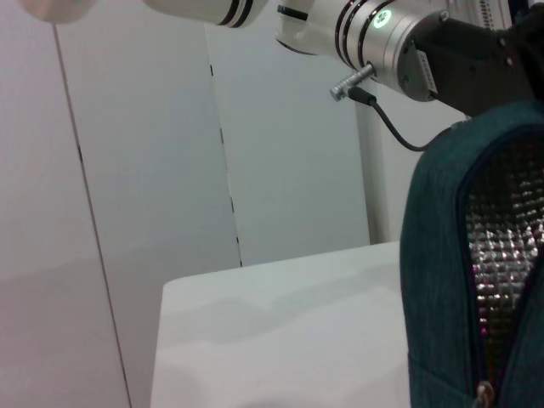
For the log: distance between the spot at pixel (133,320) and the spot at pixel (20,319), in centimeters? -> Straight line: 25.7cm.
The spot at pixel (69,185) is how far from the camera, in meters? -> I'd say 1.210m.
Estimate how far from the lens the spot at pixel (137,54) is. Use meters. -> Around 1.213m.
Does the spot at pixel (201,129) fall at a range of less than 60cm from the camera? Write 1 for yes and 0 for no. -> 0
